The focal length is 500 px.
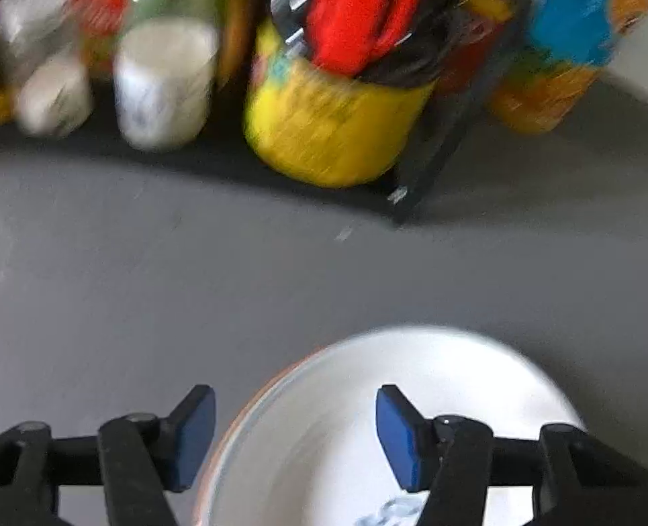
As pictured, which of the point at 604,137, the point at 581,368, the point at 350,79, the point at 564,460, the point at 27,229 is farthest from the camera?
the point at 604,137

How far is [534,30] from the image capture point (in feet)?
1.065

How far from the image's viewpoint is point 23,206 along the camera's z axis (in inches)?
10.21

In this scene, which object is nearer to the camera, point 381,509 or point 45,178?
point 381,509

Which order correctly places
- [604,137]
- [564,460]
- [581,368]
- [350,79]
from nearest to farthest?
[564,460], [350,79], [581,368], [604,137]

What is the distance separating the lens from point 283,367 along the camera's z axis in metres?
0.259

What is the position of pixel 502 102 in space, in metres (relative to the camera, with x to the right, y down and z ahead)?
(0.151, -0.135, 0.385)

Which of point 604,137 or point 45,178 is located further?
point 604,137

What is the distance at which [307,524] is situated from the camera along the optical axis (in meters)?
0.217

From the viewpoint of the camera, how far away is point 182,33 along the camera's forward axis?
245 mm

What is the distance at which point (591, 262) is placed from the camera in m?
0.357

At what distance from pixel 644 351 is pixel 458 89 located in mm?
262

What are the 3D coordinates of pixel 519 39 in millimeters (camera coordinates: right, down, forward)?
(84, -95, 186)

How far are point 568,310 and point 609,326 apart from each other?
1.71 inches

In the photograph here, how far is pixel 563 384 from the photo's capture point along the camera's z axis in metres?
0.299

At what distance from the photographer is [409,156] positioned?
0.341 m

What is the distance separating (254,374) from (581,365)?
0.734 ft

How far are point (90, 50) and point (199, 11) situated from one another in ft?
0.262

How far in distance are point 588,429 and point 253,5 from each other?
1.101 ft

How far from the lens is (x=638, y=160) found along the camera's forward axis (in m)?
0.449

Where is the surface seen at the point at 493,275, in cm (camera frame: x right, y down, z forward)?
(11.4, 0.8, 32.3)

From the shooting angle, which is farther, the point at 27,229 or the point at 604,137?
the point at 604,137

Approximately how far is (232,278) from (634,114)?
45.3 cm
